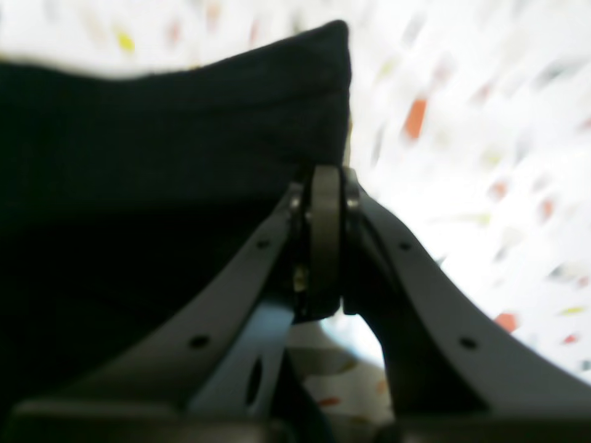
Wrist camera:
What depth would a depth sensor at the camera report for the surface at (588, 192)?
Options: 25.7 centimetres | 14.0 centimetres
14.0 centimetres
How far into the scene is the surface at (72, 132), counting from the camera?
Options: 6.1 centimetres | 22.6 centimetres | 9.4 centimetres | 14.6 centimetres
14.6 centimetres
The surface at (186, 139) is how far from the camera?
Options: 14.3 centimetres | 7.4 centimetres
14.3 centimetres
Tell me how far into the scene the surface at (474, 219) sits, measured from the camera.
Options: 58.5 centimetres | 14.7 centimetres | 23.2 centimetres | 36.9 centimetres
14.7 centimetres
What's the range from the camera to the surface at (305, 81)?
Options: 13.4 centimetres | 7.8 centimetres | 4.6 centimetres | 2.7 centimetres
13.4 centimetres
